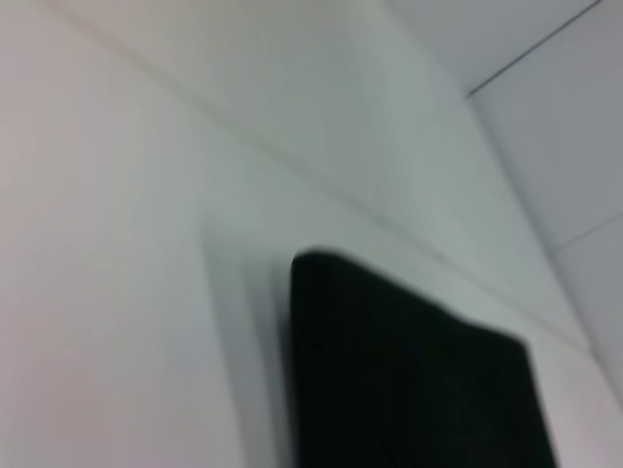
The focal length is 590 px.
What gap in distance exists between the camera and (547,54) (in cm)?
108.7

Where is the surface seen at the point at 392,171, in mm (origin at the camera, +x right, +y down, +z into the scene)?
(88, -67, 591)

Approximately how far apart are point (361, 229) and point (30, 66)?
0.262m

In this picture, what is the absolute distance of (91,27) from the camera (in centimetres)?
31.4

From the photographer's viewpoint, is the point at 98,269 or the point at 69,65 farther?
the point at 69,65

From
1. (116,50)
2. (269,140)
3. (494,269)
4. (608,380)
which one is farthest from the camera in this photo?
(608,380)

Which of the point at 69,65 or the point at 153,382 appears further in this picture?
the point at 69,65

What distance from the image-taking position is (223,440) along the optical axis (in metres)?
0.237

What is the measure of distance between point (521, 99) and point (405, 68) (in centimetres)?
33.3

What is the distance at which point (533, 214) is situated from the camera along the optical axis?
101.8 cm

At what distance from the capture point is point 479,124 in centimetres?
111.4

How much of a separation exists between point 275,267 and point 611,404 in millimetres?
668

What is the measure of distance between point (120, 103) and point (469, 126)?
2.760ft

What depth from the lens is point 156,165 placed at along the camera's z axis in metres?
0.299

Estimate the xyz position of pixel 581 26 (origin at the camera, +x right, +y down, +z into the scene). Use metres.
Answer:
(0.489, -0.373, 1.058)

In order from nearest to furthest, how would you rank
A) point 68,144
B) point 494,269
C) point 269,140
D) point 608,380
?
point 68,144
point 269,140
point 494,269
point 608,380

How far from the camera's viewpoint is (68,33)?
0.972 feet

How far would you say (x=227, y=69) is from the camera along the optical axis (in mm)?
416

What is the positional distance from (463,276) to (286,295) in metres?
0.316

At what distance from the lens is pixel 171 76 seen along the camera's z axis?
35.2 centimetres

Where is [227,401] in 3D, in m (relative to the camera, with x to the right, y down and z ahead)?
(-0.033, 0.069, 0.251)

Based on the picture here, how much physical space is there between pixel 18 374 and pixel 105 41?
195mm

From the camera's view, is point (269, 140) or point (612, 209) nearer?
point (269, 140)
